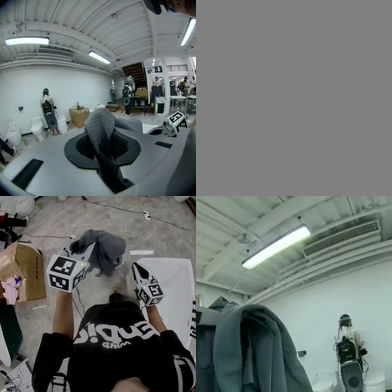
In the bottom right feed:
Between the surface at column 352, row 381 and the surface at column 380, row 345, the one more in the foreground is the surface at column 352, row 381.
In camera coordinates, the surface at column 385, row 321 has a depth of 2.26 m.
The direct distance between the surface at column 380, row 345 and the surface at column 352, row 381 works out to 0.97 m.
